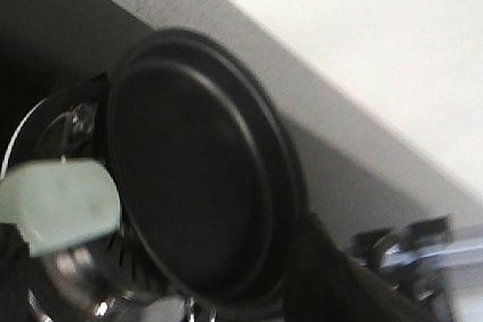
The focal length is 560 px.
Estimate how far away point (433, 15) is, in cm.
58.2
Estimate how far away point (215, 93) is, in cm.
35.7
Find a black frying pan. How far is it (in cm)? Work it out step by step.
Position in the image: (207, 171)
Endpoints: (142, 42), (272, 311)
Size in the image = sqrt((272 - 142)^2 + (311 - 42)^2) = 299 px
True size ≈ 16.6 cm
Depth = focal length * true size / size in the image = 560 * 16.6 / 299 = 31.1 cm
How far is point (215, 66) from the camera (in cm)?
34.8
